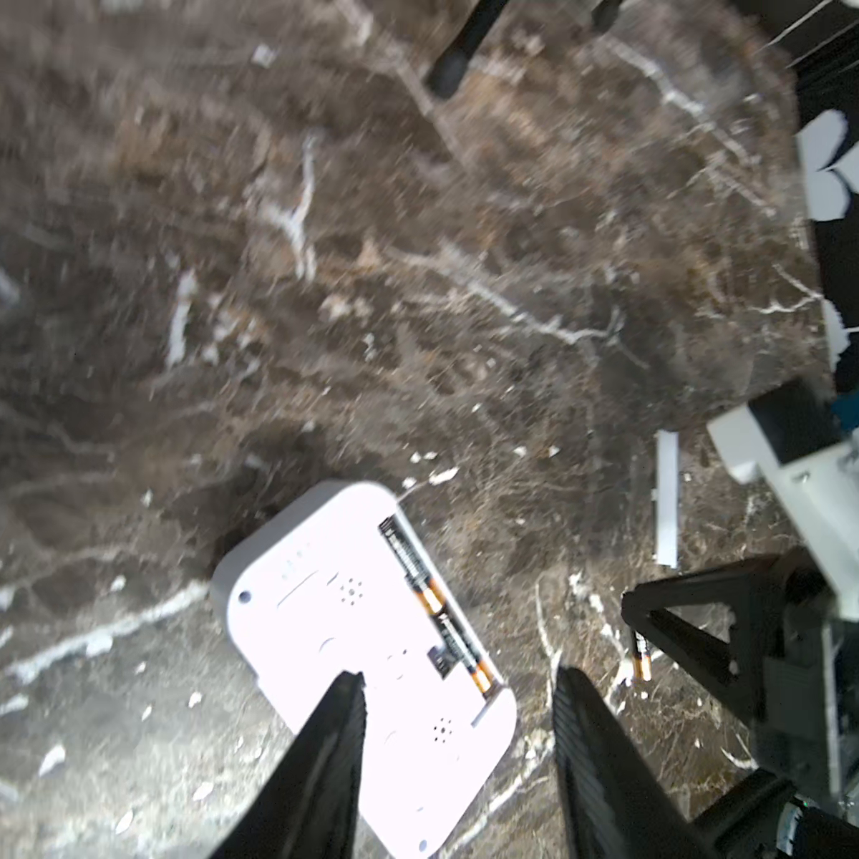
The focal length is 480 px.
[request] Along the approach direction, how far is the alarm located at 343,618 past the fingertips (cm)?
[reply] 7.0 cm
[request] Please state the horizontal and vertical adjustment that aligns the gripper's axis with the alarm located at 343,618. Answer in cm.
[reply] left: 4.1 cm / down: 6.0 cm
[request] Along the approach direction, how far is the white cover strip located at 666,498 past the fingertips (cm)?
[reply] 24.4 cm
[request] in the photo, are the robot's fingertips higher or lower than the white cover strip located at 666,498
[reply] lower
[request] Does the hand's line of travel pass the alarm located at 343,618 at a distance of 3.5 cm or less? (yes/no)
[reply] no
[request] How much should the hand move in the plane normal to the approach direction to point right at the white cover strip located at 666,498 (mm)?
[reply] right: 166 mm / down: 133 mm
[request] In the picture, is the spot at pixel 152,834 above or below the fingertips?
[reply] below
